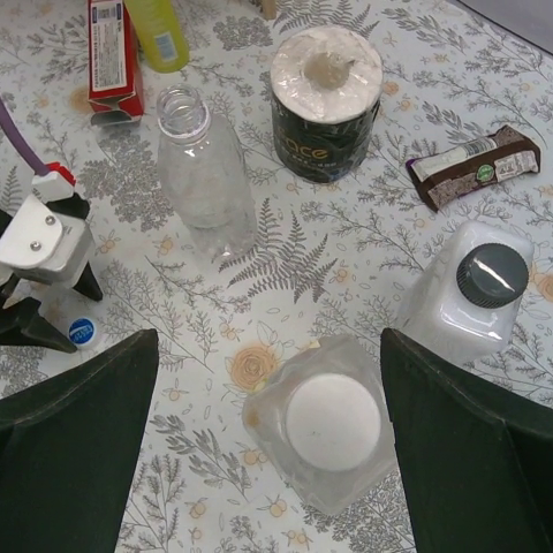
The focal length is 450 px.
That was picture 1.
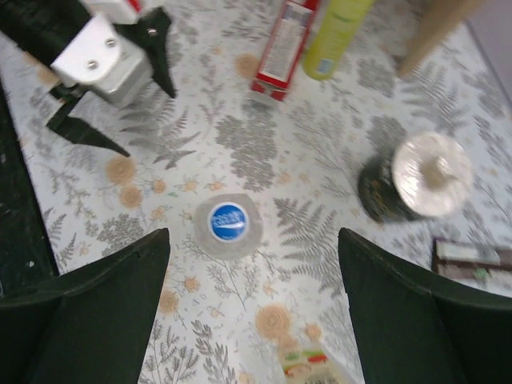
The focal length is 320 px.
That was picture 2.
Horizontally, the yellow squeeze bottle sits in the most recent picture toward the right.
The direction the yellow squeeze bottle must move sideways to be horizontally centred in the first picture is right.
